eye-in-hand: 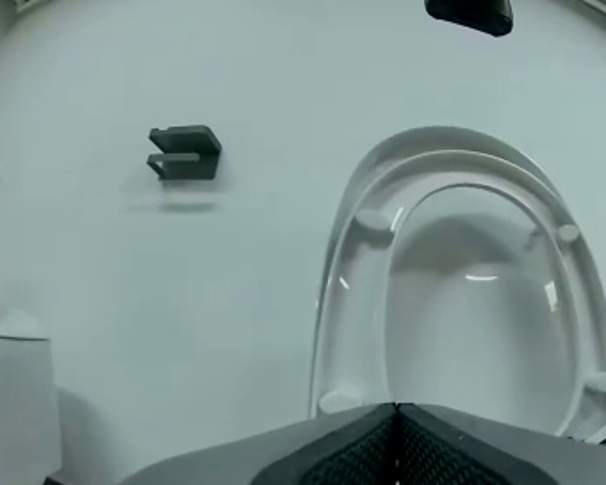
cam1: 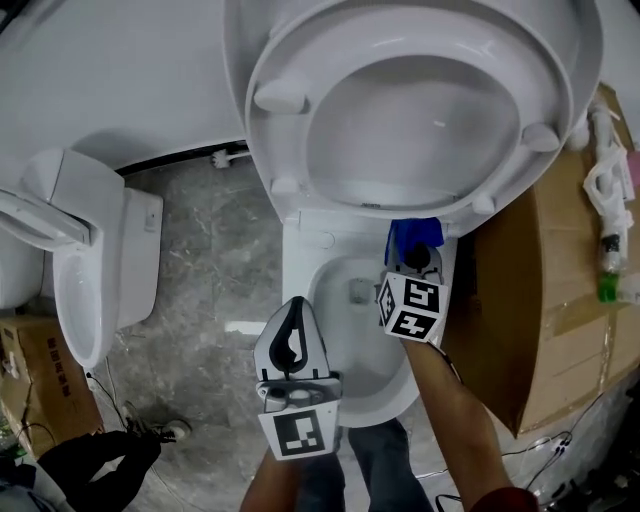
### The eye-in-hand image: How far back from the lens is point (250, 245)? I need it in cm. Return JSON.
{"value_cm": 70.1}

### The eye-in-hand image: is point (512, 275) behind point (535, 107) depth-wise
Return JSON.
{"value": false}

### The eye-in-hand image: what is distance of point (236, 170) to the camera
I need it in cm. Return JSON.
{"value_cm": 76.2}

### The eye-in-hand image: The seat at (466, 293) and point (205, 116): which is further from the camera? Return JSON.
{"value": "point (205, 116)"}

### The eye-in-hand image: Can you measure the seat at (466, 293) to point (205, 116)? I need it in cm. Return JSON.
{"value_cm": 86.7}

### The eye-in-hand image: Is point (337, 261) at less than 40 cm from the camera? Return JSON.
{"value": true}

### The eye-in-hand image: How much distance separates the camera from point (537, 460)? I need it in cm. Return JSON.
{"value_cm": 3.6}

